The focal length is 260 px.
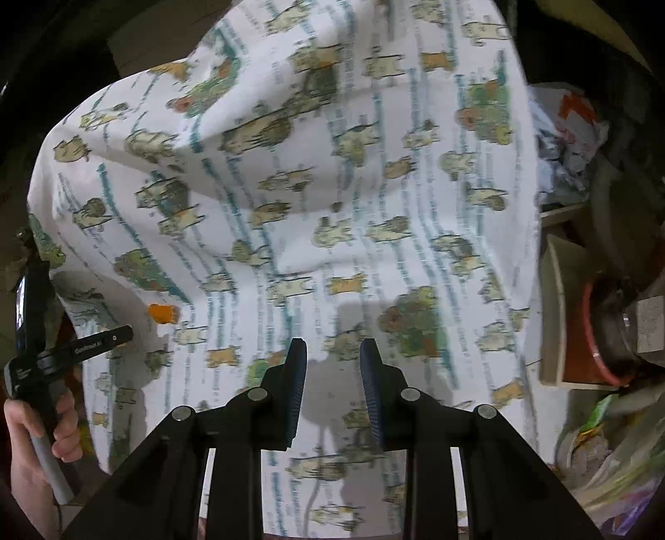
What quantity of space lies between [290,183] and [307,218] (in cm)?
6.5

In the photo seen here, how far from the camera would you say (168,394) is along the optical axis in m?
0.228

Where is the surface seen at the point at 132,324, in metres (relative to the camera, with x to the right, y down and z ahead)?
(-0.282, 0.064, 0.276)

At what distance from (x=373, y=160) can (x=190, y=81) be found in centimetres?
18.6

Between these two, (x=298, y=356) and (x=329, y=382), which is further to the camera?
(x=329, y=382)

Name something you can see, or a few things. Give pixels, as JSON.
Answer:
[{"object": "red-rimmed pot", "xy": [599, 332]}]

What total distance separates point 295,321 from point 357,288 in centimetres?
7.3

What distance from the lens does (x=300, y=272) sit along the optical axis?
275 millimetres

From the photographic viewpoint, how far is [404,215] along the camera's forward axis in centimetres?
27.9

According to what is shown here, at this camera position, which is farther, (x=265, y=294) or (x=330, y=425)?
(x=265, y=294)

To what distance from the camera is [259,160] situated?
0.160m

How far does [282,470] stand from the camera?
0.181 meters

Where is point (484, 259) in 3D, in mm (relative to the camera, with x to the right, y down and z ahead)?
(174, -22, 254)

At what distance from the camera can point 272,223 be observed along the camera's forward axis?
0.245 metres

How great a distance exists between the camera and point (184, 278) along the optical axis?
0.800 feet

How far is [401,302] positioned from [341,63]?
22.3 centimetres

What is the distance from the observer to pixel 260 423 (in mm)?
70

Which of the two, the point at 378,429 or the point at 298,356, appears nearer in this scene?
the point at 378,429
